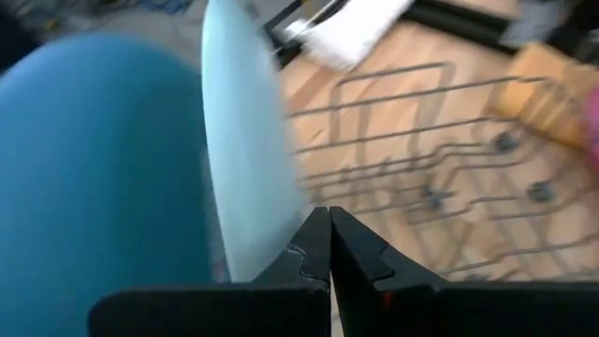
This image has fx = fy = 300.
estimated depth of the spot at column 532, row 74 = 43.7 centimetres
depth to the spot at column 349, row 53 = 50.4 centimetres
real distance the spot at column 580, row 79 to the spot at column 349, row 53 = 32.9 centimetres
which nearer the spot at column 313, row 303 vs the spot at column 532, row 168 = The spot at column 313, row 303
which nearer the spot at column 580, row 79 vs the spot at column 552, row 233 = The spot at column 552, row 233
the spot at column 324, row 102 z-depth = 47.7 centimetres
